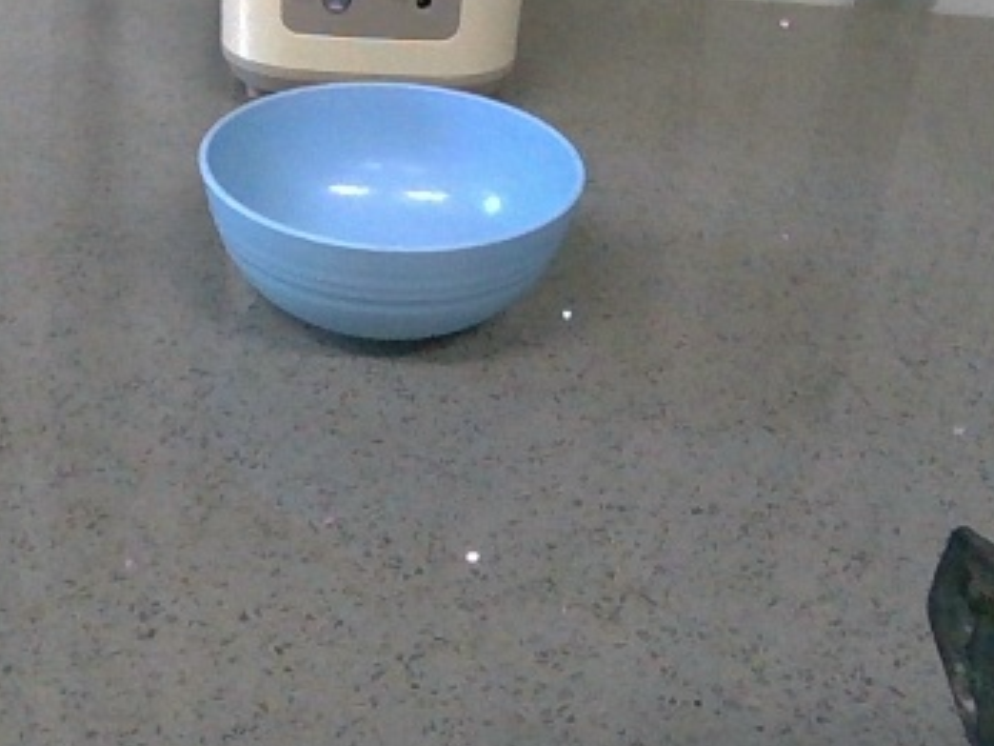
Locate the blue bowl with one point. -> <392, 204>
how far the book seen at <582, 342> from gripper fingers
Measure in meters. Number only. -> Not visible.
